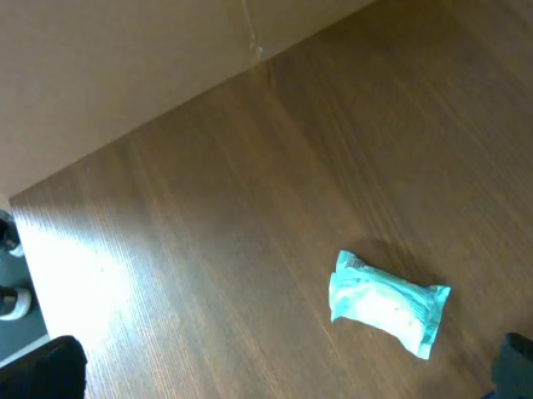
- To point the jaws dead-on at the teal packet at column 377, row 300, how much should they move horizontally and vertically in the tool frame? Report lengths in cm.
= 7.3 right, 17.2 down
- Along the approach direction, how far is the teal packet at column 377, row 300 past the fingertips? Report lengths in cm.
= 24.4
